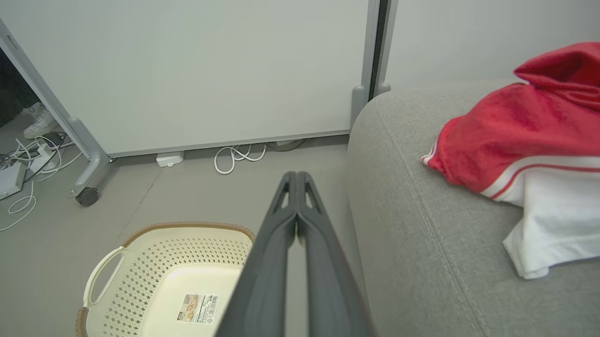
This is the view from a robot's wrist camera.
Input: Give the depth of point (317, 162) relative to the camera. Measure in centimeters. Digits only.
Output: 82.6
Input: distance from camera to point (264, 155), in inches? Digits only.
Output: 34.7
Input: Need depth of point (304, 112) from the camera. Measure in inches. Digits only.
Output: 30.2
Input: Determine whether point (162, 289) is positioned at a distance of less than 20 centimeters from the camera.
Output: nope
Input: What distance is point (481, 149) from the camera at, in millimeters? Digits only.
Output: 211
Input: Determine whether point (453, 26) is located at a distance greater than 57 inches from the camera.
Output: nope
